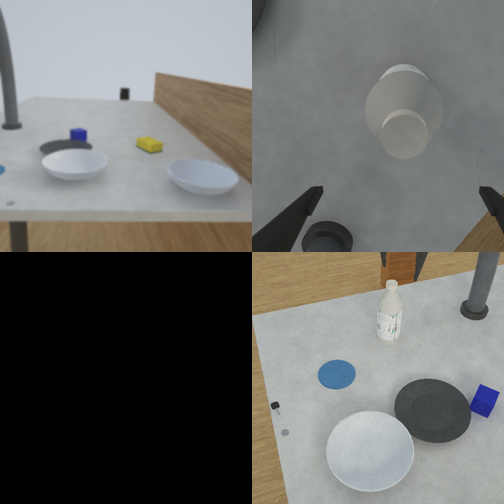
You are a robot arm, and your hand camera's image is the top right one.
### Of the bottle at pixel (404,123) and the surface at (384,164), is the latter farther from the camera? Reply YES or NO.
YES

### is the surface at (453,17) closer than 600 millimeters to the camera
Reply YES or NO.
YES

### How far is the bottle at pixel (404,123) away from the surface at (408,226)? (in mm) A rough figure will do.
320

